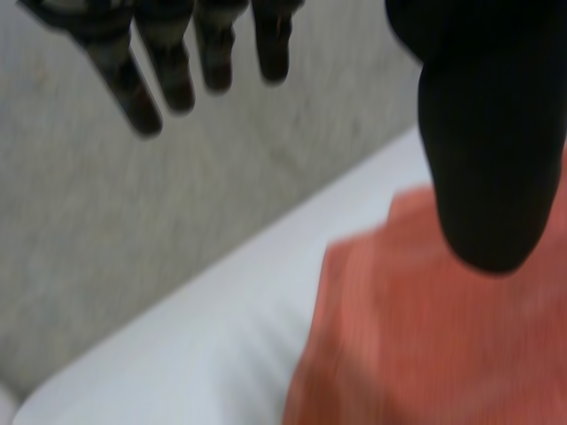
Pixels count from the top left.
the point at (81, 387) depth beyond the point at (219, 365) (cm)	12
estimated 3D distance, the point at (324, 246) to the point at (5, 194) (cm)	49
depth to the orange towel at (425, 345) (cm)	25
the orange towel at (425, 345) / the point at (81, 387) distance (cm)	47
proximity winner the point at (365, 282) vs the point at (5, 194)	point at (365, 282)
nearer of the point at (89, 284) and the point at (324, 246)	point at (324, 246)
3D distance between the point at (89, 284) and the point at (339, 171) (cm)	52
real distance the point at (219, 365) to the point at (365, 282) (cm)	17
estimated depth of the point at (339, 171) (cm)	74
